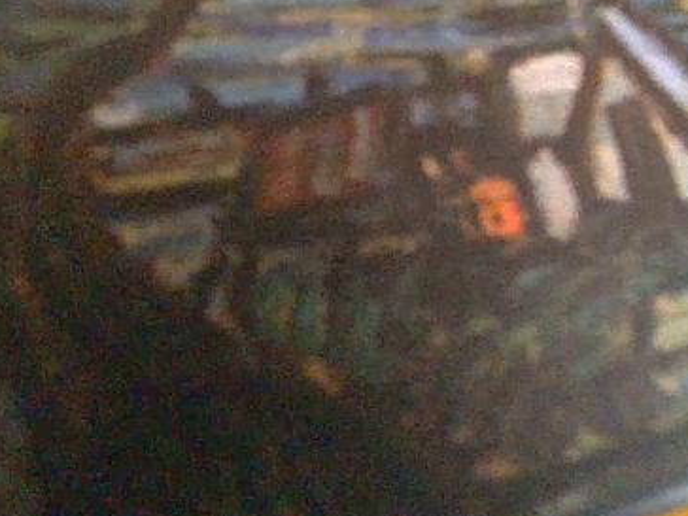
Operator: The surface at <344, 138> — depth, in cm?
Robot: about 6.3cm
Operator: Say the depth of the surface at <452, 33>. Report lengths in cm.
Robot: about 6.5cm
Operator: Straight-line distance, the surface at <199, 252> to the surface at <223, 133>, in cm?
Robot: about 1.0cm
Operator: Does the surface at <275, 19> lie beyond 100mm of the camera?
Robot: no
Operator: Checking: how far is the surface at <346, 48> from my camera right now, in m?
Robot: about 0.064m
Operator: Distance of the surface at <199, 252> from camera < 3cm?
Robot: no
